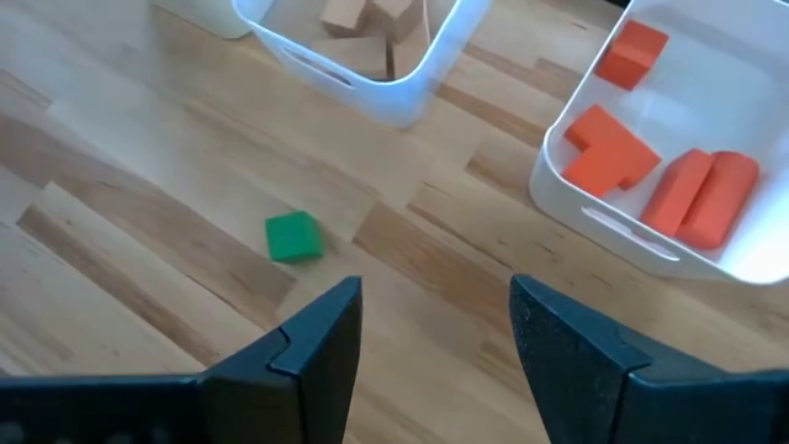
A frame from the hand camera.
How far forward must the end effector still travel before its fingertips draw level with the tan wooden block at (338, 19)? Reply in plain English.
Answer: The tan wooden block at (338, 19): 264 mm.
How far forward must the end effector still travel before its fingertips draw level with the green block at (294, 238)? Reply in plain English.
Answer: The green block at (294, 238): 157 mm.
How far forward must the end effector still travel before its fingertips draw level with the white bin at (708, 104)? Reply in plain English.
Answer: The white bin at (708, 104): 212 mm.
